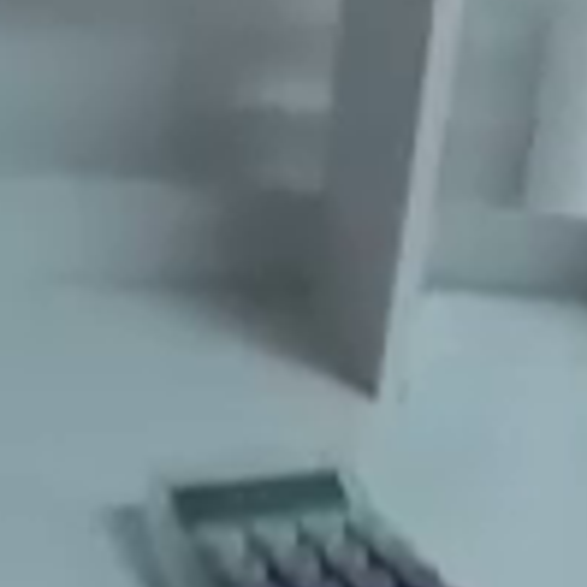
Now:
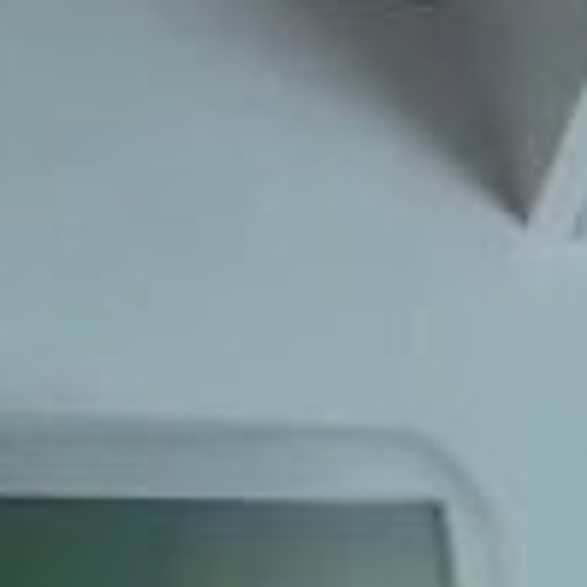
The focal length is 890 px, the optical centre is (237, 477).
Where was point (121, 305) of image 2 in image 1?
[185, 446]
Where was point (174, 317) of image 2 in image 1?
[211, 449]
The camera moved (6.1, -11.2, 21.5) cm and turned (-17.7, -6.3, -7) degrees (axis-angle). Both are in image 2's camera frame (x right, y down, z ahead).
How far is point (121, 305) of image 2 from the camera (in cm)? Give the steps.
Match in image 1: (185, 446)
Lens distortion: small
Without the rotation = (185, 446) rotated by (17.7, 6.3, 7) degrees = (305, 158)
Disparity in x = 305 − 121 = 184 px
Pixels from centre = 305 − 237 = 68 px
Depth = (focal length × move right − pixels from centre × move ahead) / disparity = (890 × 6.1 − 68 × 21.5) / 184 = (5429 − 1462) / 184 = 3967 / 184 = 21.6 cm
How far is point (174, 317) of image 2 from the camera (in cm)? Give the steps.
Match in image 1: (211, 449)
Lens distortion: small
Without the rotation = (211, 449) rotated by (17.7, 6.3, 7) degrees = (332, 165)
Disparity in x = 332 − 174 = 158 px
Pixels from centre = 332 − 237 = 95 px
Depth = (focal length × move right − pixels from centre × move ahead) / disparity = (890 × 6.1 − 95 × 21.5) / 158 = (5429 − 2042.5) / 158 = 3386.5 / 158 = 21.4 cm
